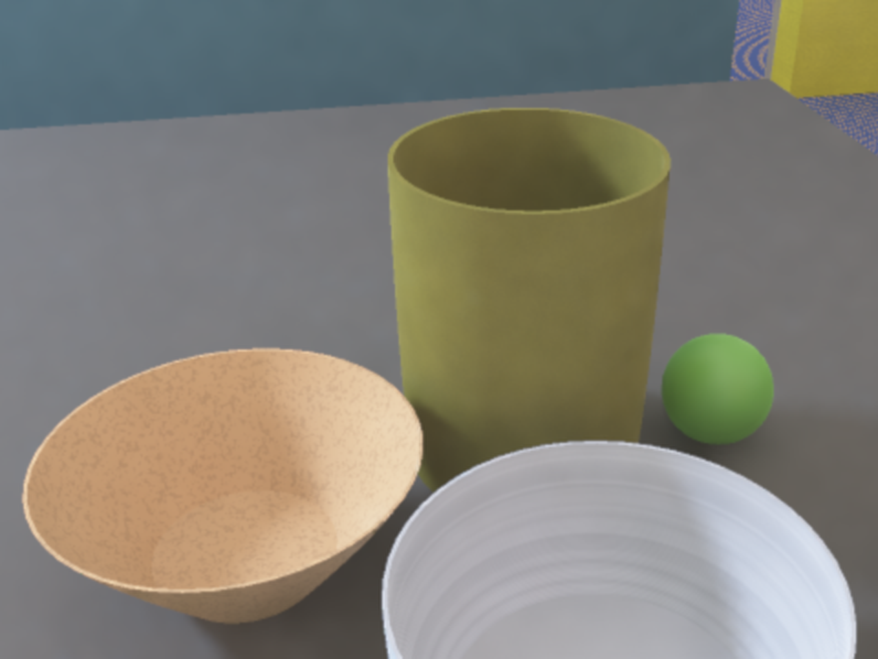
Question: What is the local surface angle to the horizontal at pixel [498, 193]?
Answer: 90°

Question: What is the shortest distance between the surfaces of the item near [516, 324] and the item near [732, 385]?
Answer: 0.009 metres

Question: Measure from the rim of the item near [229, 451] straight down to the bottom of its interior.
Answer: 0.041 metres

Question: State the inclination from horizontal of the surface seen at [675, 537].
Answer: 73°

